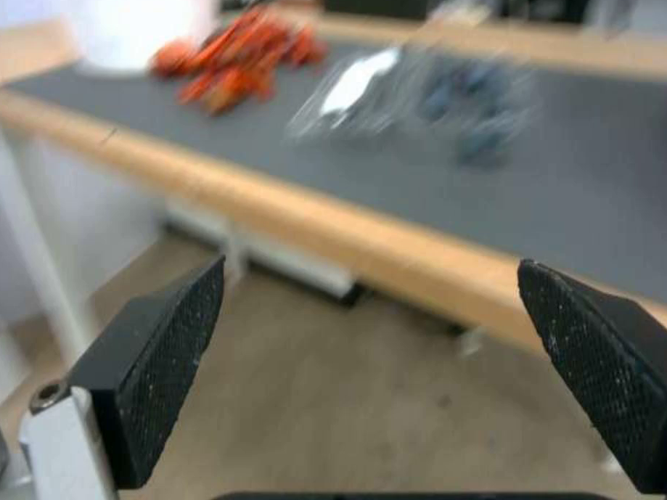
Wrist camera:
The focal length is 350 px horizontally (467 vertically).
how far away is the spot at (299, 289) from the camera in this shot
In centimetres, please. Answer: 136.8 cm
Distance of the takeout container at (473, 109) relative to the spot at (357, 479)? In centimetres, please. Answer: 77.0 cm
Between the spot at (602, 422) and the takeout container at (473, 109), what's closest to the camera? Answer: The spot at (602, 422)
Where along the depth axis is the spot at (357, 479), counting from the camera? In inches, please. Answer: 35.2 in
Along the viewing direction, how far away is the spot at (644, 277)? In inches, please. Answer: 7.4 in
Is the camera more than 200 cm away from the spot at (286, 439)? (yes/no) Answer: No
